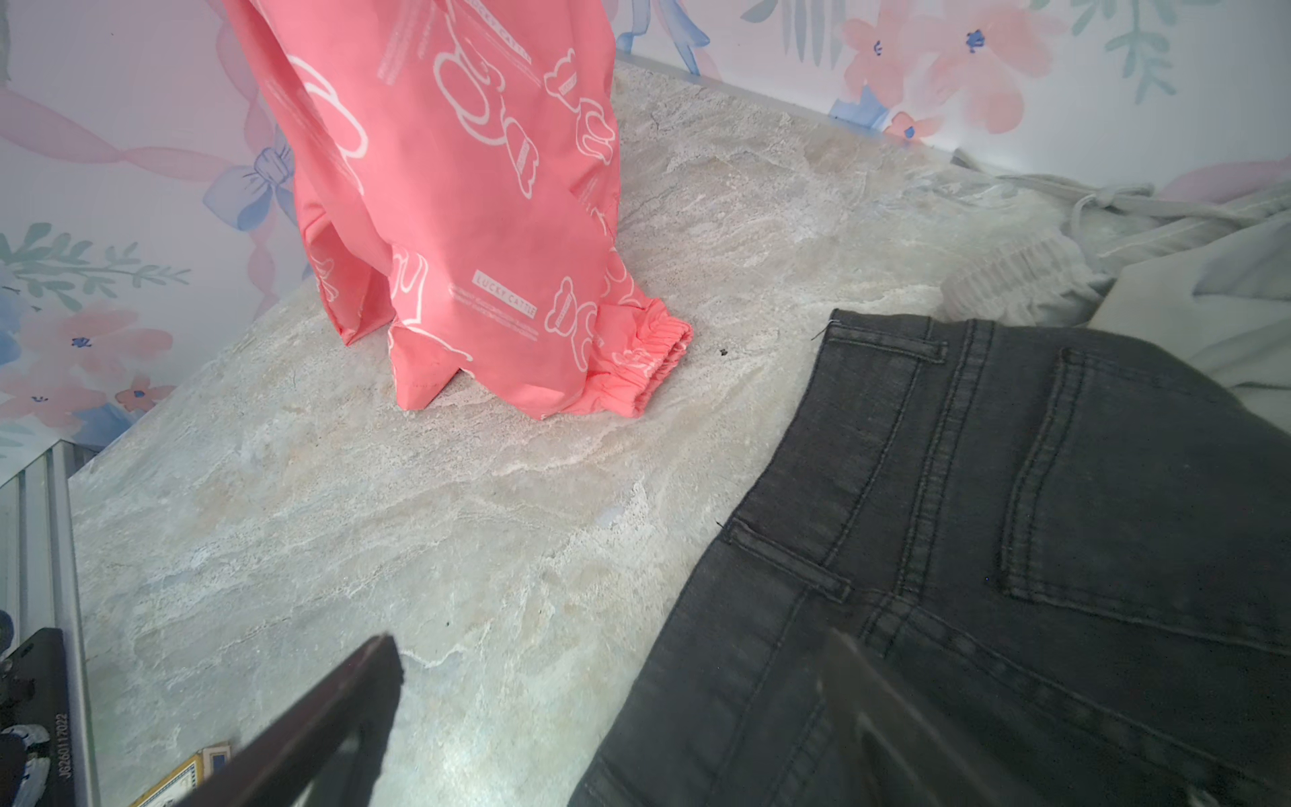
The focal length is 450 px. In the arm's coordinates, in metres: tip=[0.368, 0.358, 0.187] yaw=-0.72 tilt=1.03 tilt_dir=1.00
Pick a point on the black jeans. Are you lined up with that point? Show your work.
Black jeans: pixel (1015, 506)
Spot straight below the gripper: (678, 680)
Error right in the image ~ 0.166 m
Error up in the image ~ 0.064 m
Image right, in the arm's axes = (cos(yaw), sin(yaw)) = (cos(-0.72), sin(-0.72)) = (0.752, -0.659)
Image up, in the arm's axes = (-sin(yaw), cos(yaw)) = (0.659, 0.752)
Move = error right * image right + error up * image up = 0.166 * (0.752, -0.659) + 0.064 * (0.659, 0.752) = (0.167, -0.061) m
Goal = tip + move = (0.368, 0.358) + (0.167, -0.061) = (0.535, 0.297) m
Length of the move = sqrt(0.167**2 + (-0.061)**2) = 0.178 m
Lined up (within 0.02 m)? 0.178 >= 0.02, so no
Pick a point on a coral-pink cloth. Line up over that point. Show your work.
Coral-pink cloth: pixel (441, 105)
Spot straight below the gripper: (678, 680)
Error right in the image ~ -0.060 m
Error up in the image ~ 0.179 m
Image right, in the arm's axes = (cos(yaw), sin(yaw)) = (cos(-0.72), sin(-0.72)) = (0.752, -0.659)
Image up, in the arm's axes = (-sin(yaw), cos(yaw)) = (0.659, 0.752)
Move = error right * image right + error up * image up = -0.060 * (0.752, -0.659) + 0.179 * (0.659, 0.752) = (0.073, 0.174) m
Goal = tip + move = (0.368, 0.358) + (0.073, 0.174) = (0.441, 0.532) m
Length of the move = sqrt(0.073**2 + 0.174**2) = 0.189 m
Lined up already (within 0.02 m)? 0.189 >= 0.02, so no
